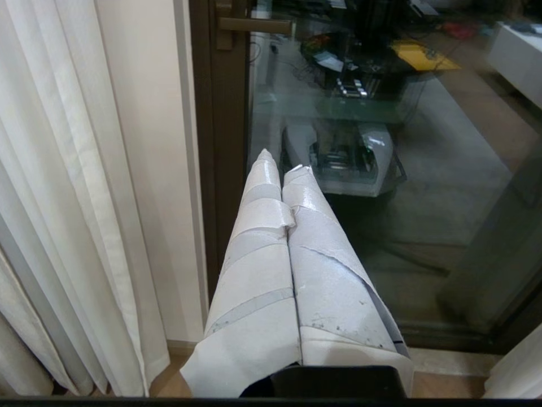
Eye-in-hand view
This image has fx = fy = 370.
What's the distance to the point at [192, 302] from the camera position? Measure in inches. 39.8
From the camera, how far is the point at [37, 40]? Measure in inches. 17.3
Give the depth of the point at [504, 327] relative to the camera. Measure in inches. 47.5
